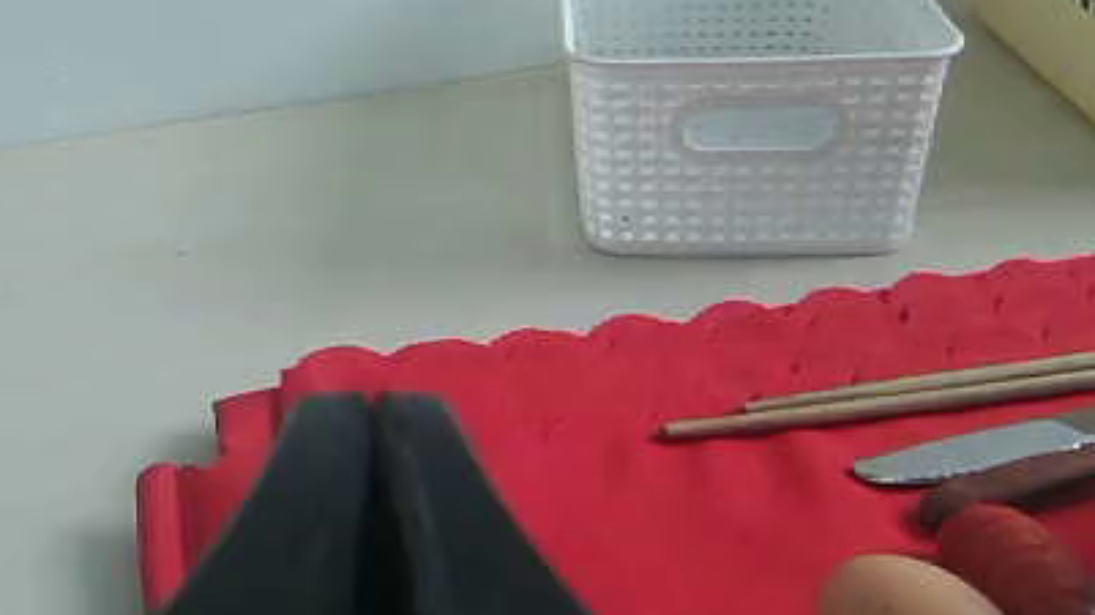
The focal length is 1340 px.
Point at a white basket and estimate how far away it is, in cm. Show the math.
Pixel: (730, 138)
Opposite edges: (572, 84), (946, 67)
Size in pixels = √((946 − 572)² + (84 − 67)²) = 374 px
True size ≈ 13.6 cm
Depth = focal length × true size / size in pixels = 1340 × 13.6 / 374 = 48.7 cm
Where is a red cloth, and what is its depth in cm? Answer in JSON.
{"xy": [697, 548], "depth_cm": 39.9}
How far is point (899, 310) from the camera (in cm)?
49.6
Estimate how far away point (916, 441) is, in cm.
43.7
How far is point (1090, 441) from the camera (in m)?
0.425
